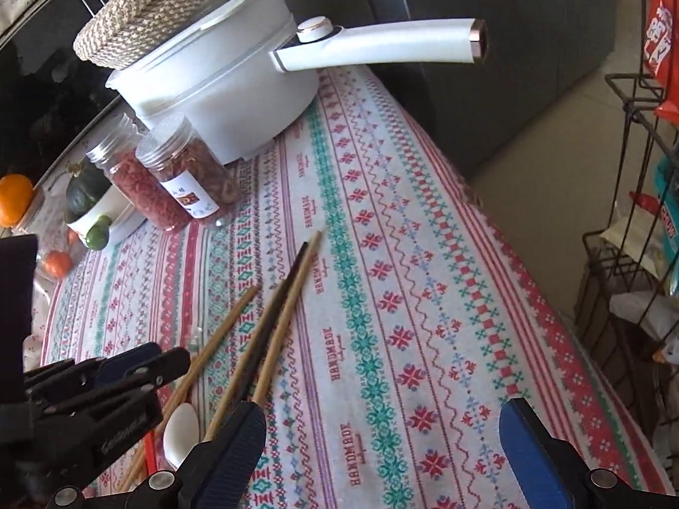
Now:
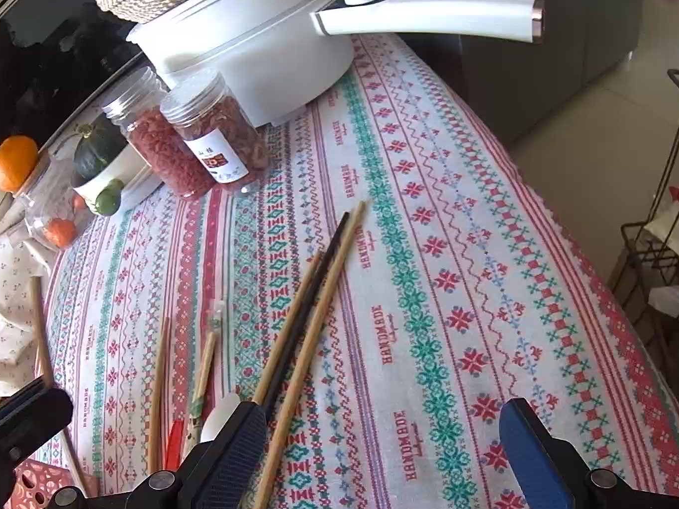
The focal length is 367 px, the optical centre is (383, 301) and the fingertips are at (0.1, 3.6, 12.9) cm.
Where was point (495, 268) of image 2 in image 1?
[435, 287]
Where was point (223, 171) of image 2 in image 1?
[196, 208]
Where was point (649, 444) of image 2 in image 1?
[587, 453]
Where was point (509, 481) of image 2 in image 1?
[447, 488]
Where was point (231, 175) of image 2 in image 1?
[203, 211]
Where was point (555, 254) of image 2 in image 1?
[493, 271]
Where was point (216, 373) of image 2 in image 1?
[194, 392]
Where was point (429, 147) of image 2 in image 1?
[381, 174]
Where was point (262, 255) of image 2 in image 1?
[232, 284]
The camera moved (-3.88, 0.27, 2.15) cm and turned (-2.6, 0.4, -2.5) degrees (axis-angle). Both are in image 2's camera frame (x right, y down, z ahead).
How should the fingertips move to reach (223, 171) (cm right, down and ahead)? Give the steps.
In image 1: (196, 208)
Lens distortion: too large to triangulate
Depth by eye ~ 29.1 cm
Right of the camera ~ -14.4 cm
Down from the camera ~ -11.7 cm
Offset = (right, down, depth) - fingertips = (-14.4, -11.7, 29.1) - (0.1, 3.6, 12.9) = (-14.5, -15.3, 16.2) cm
Between the fingers? no
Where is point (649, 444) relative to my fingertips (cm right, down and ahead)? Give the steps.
In image 1: (587, 453)
Lens distortion: too large to triangulate
Depth by eye ~ 15.4 cm
Right of the camera ~ 15.0 cm
Down from the camera ~ 8.1 cm
Offset = (right, down, depth) - fingertips = (15.0, 8.1, 15.4) - (0.1, 3.6, 12.9) = (14.9, 4.5, 2.5) cm
Between the fingers? no
